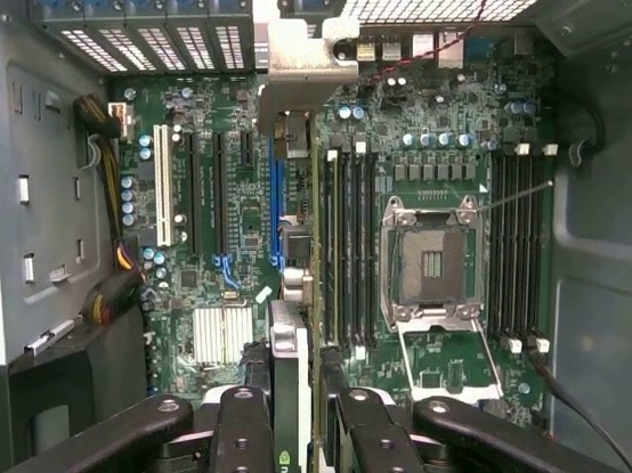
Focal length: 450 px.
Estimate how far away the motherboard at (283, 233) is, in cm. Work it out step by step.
Real size ~ 31.7 cm
Edge pixels: (125, 235), (549, 230)
Apparent size = sqrt((549 - 125)**2 + (235 - 230)**2) = 424 px
Distance from the camera = focal length * real size / apparent size = 450 * 31.7 / 424 = 33.6 cm
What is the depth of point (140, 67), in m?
0.305
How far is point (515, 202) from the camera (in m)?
0.330
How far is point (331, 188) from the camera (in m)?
0.326
